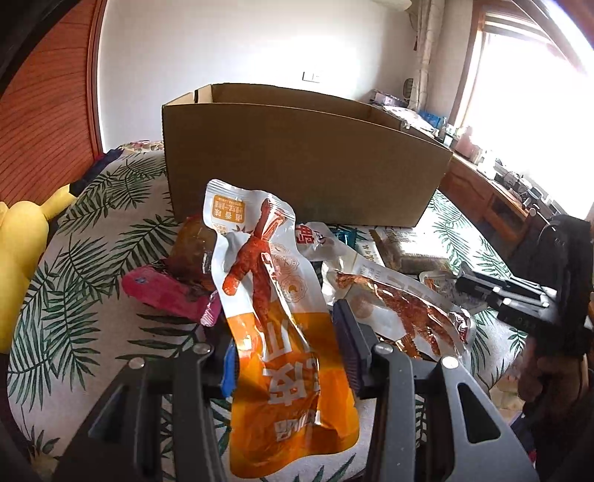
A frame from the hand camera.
**How far off is point column 192, row 313 from whoever took this picture?**
Looks like 12.6 cm.

**Depth to point column 394, row 254, please.**
The depth is 21.7 cm.

**What's the distance from my viewpoint to point column 380, row 354?**
7.4 cm or so.

